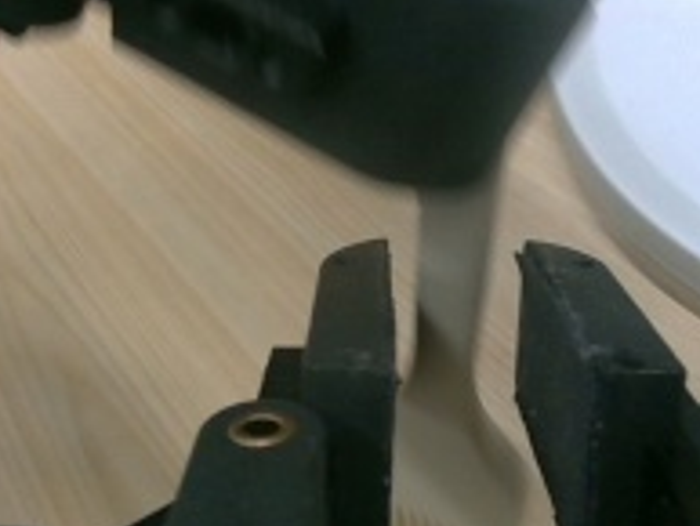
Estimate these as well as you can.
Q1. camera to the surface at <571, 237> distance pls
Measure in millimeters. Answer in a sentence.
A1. The surface at <571, 237> lies at roughly 195 mm from the camera.

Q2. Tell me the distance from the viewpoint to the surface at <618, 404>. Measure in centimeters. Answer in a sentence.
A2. The depth of the surface at <618, 404> is 7.1 cm.

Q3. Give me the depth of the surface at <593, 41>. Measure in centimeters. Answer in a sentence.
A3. Looking through the camera, the surface at <593, 41> is about 21.6 cm away.

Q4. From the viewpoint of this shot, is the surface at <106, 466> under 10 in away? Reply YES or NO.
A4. YES

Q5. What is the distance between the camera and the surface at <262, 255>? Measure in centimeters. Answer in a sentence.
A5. Measured from the camera, the surface at <262, 255> is 21.6 cm away.

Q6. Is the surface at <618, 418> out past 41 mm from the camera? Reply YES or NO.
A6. YES

